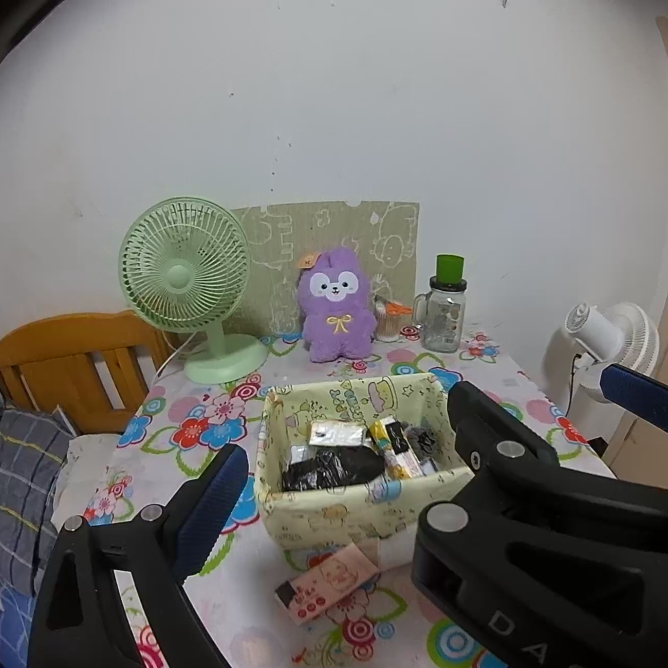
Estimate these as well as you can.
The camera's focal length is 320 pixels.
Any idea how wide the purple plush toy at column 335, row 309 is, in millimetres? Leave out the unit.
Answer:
135
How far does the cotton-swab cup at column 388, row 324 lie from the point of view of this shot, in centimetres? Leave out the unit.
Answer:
64
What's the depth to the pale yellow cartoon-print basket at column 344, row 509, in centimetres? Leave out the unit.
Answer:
23
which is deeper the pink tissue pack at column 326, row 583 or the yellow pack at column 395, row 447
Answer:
yellow pack
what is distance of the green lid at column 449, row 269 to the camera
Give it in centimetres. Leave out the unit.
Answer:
55
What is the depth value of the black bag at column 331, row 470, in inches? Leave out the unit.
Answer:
11
